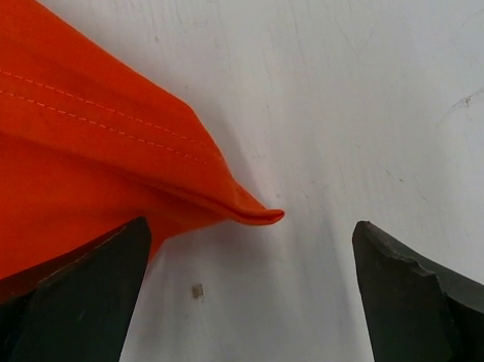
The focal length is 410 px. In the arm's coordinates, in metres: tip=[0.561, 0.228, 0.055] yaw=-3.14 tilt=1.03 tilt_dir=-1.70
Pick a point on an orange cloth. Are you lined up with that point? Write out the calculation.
Orange cloth: at (62, 147)
Spot straight below the gripper: (238, 230)
Offset right in the picture ≈ -0.065 m
Offset up in the picture ≈ 0.026 m
Picture right, in the arm's axes = (cos(yaw), sin(yaw)) = (cos(-3.14), sin(-3.14)) = (-1.000, -0.002)
Picture up, in the arm's axes = (-sin(yaw), cos(yaw)) = (0.002, -1.000)
Move = offset right × picture right + offset up × picture up = -0.065 × (-1.000, -0.002) + 0.026 × (0.002, -1.000) = (0.065, -0.026) m
Goal = tip + move = (0.561, 0.228) + (0.065, -0.026) = (0.626, 0.202) m
Length of the move = √(0.065² + (-0.026)²) = 0.070 m
Lined up (within 0.02 m)? 0.070 ≥ 0.02, so no
